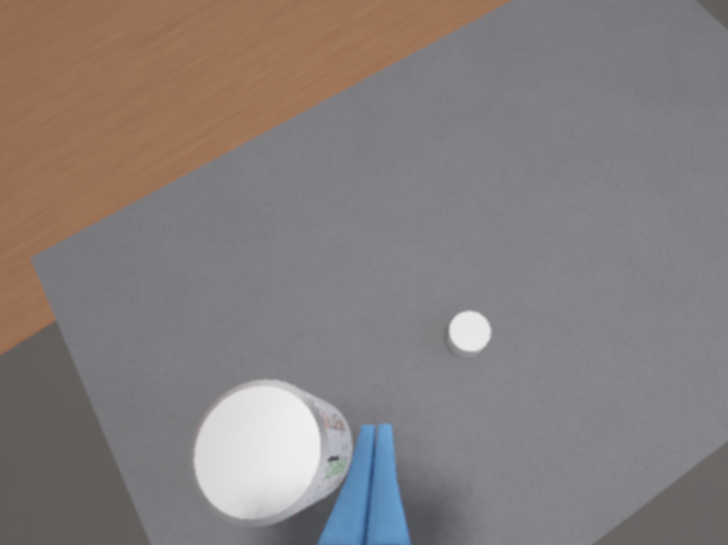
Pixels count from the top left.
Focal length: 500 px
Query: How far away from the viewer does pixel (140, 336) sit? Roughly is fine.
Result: 0.42 metres.
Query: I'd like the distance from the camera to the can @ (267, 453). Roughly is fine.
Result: 0.27 metres.
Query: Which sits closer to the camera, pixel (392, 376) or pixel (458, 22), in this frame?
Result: Pixel (392, 376).
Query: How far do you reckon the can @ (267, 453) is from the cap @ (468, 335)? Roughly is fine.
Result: 0.16 metres.
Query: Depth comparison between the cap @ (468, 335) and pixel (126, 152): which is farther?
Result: Pixel (126, 152).
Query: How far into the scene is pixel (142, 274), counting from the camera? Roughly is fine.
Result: 0.43 metres.
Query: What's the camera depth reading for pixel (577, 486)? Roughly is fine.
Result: 0.35 metres.
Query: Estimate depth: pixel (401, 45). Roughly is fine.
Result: 1.56 metres.
